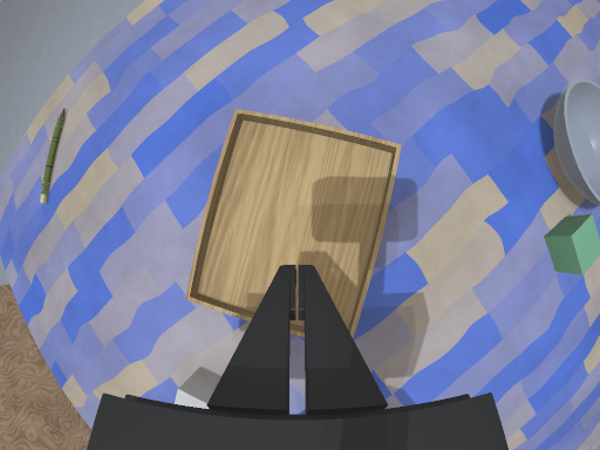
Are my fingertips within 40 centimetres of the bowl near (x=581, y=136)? yes
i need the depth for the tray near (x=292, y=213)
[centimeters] 17
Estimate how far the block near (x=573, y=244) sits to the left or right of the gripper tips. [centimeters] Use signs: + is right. +17
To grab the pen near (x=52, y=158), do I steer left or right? left
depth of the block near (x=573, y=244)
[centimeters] 12
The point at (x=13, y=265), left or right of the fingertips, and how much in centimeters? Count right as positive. -30
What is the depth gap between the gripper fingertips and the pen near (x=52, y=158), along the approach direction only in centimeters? 10
